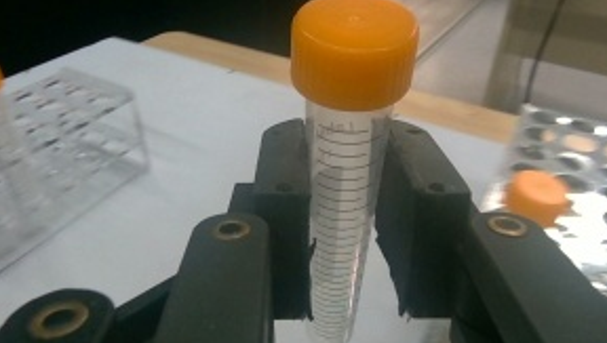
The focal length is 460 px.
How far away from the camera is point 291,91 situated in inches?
19.32

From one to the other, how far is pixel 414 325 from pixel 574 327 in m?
0.224

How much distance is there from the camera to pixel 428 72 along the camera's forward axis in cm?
215.0

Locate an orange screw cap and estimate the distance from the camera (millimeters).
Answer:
(353, 53), 62 millimeters

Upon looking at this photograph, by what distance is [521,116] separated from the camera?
309mm

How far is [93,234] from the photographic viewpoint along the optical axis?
1.043ft

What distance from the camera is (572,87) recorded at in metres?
1.989

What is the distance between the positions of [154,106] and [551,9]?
1.287 metres

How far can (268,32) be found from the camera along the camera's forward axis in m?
1.513

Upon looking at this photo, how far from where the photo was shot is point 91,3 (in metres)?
1.061

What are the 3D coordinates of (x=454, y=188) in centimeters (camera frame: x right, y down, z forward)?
(2.5, 0.3, 7.6)

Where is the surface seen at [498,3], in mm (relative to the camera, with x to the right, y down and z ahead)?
(1317, -1139, 3046)

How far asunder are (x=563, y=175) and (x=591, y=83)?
7.012 feet

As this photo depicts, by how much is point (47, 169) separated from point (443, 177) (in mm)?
292

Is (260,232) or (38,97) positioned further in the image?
(38,97)

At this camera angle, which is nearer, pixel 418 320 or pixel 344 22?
pixel 344 22

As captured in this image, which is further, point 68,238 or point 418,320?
point 68,238

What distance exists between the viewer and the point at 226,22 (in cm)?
142.0
